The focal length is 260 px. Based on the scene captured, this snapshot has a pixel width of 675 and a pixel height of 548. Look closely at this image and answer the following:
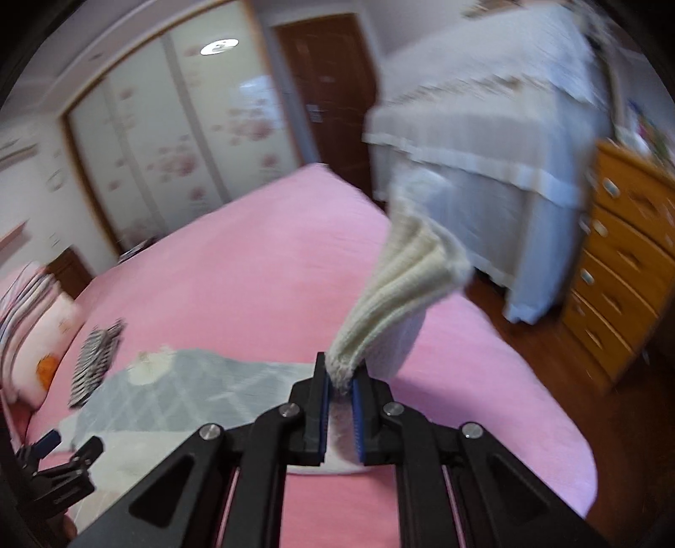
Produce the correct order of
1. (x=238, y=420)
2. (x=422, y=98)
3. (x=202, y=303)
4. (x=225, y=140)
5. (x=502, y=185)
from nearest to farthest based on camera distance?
(x=238, y=420)
(x=202, y=303)
(x=502, y=185)
(x=422, y=98)
(x=225, y=140)

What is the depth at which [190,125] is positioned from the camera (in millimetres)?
1533

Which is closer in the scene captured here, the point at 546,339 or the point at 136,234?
the point at 546,339

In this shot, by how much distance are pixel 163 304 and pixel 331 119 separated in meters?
2.522

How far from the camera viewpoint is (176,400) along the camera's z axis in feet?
1.094

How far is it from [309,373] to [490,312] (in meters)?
0.872

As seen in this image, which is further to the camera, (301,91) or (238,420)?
(301,91)

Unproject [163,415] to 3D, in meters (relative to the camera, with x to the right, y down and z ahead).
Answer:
(-0.287, 0.202, 0.312)

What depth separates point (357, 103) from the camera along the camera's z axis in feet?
7.308

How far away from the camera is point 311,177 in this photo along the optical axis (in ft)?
3.802

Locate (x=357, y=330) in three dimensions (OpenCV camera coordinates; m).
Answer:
(0.007, 0.015, 0.100)

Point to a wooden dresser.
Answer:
[619, 270]

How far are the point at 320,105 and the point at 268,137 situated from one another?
0.875 m

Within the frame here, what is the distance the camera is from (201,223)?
130.7 cm

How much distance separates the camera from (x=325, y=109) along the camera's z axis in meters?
2.214

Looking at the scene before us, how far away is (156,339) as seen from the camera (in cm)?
49.9

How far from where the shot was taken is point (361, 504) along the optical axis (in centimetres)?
18.1

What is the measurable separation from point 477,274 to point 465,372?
0.984 meters
